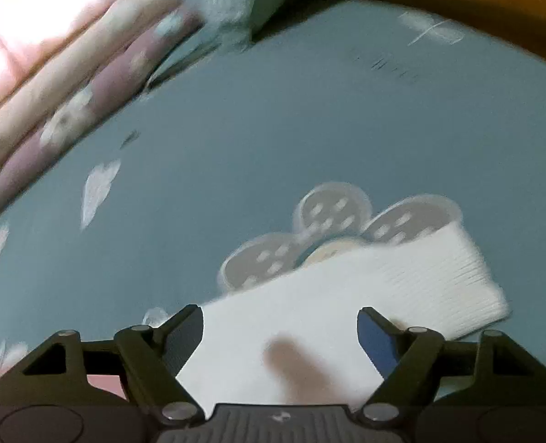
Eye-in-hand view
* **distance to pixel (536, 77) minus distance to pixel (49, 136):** -16.3 in
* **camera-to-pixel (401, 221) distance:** 7.3 in
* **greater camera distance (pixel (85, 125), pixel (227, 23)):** pixel (85, 125)
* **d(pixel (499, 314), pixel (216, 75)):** 18.1 in
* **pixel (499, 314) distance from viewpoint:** 5.1 in
